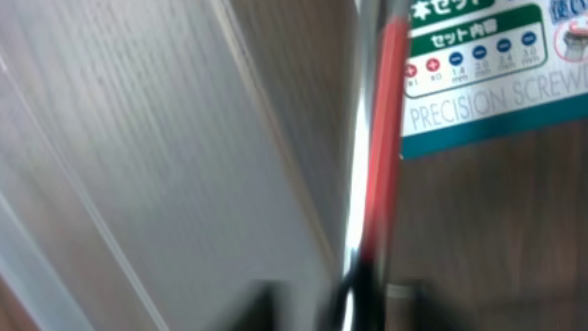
How much more distant than point <77, 157> is point <0, 301>?
=> 4.2 centimetres.
how far away is point <55, 61> from the camera in this shot
=> 17.0 centimetres.
I'm wondering how far point <55, 61> is from point <182, 263>.
=> 9.6 centimetres.
Point <86, 286> or point <339, 198>: which one is nearer the camera?
=> Point <339, 198>.
How far away from the viewer does point <182, 263> sit?
=> 19.6 centimetres.
Work out how far point <309, 261> is from the camera's viewpoint.
=> 18.2 centimetres.
I want to know how far point <339, 198> is from point <0, 301>.
=> 17.9 centimetres.
How far is point <77, 157> away from point <86, 286>?
=> 6.6 centimetres.
